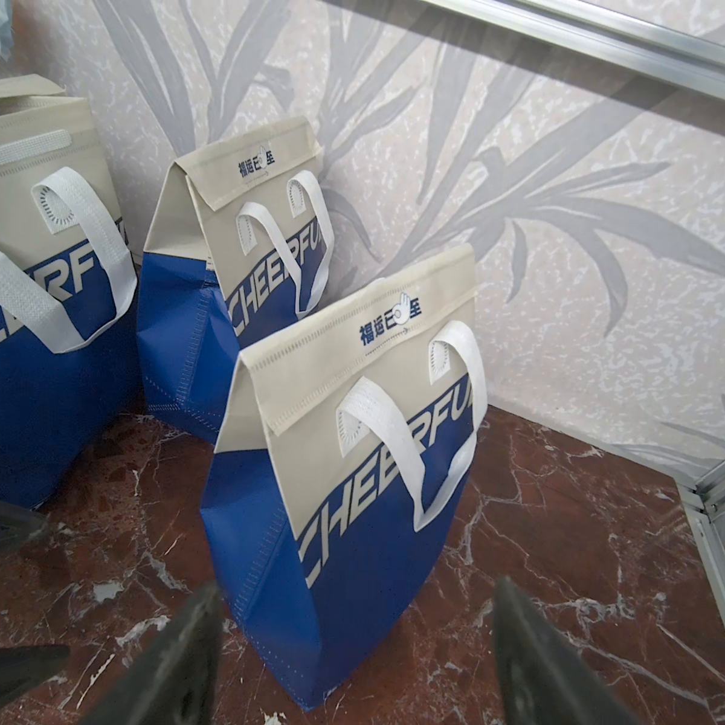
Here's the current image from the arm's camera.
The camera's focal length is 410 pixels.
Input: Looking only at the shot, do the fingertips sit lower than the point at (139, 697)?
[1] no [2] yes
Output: 1
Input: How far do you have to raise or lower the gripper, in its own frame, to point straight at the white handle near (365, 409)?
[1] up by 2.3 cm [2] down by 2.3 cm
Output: 2
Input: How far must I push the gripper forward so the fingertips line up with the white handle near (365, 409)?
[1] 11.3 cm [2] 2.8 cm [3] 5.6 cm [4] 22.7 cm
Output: 1
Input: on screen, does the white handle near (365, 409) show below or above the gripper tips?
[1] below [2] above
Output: 2
